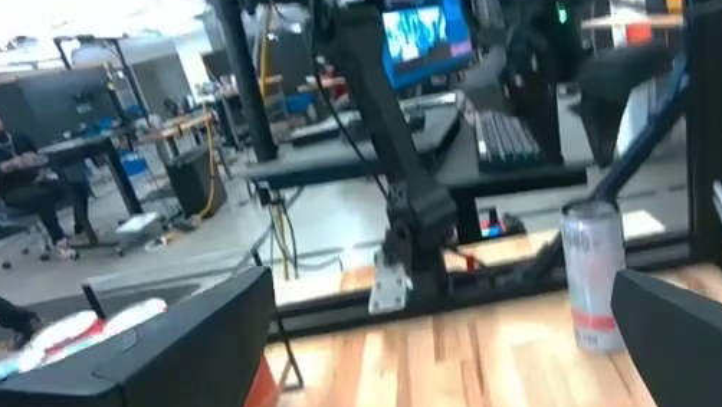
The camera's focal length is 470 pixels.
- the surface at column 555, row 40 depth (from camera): 0.36 m
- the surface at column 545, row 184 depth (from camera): 0.86 m
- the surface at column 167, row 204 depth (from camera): 4.58 m
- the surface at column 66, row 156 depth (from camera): 3.81 m
